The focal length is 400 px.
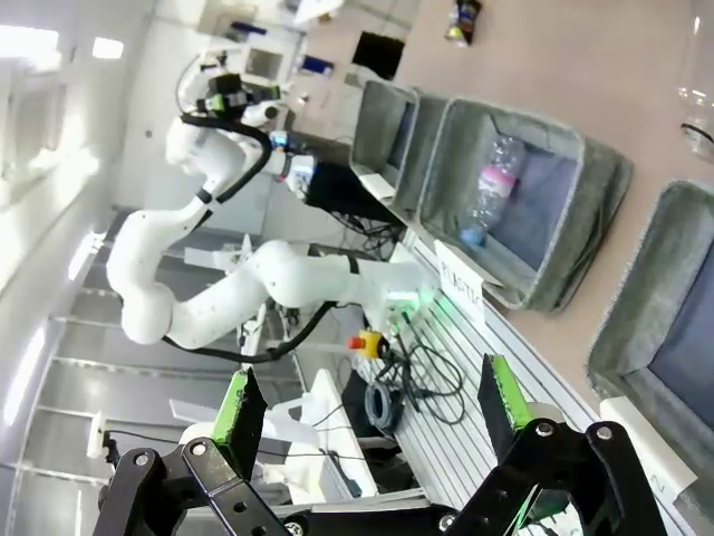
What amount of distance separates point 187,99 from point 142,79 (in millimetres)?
4653

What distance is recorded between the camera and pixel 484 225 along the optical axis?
62.7 centimetres

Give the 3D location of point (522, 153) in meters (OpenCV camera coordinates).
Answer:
(0.252, -0.184, 0.561)

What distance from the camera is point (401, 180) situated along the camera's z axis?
2.310 feet

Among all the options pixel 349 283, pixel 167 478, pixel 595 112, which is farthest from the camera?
pixel 349 283

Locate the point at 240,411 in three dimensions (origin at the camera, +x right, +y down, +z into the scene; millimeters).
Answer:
(-36, 43, 119)

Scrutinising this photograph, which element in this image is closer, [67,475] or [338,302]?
[338,302]

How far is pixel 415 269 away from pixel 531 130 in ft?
1.782

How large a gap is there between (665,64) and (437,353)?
71.0 cm

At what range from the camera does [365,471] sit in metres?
0.920

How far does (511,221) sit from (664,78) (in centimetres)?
31.3

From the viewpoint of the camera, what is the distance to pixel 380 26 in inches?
88.65

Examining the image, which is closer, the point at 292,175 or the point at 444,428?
the point at 444,428

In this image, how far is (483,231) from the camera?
628 mm

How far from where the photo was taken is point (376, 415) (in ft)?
3.352

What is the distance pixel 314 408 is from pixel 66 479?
259.3cm

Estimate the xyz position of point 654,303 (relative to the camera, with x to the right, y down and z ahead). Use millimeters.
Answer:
(307, 29, 337)

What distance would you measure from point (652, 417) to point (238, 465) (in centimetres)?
41.0

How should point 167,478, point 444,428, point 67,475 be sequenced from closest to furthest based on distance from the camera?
point 167,478 < point 444,428 < point 67,475

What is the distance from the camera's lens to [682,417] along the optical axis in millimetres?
292

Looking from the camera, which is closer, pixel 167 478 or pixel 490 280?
pixel 167 478

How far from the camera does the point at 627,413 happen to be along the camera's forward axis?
30.6 centimetres

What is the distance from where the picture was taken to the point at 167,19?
3.888 meters
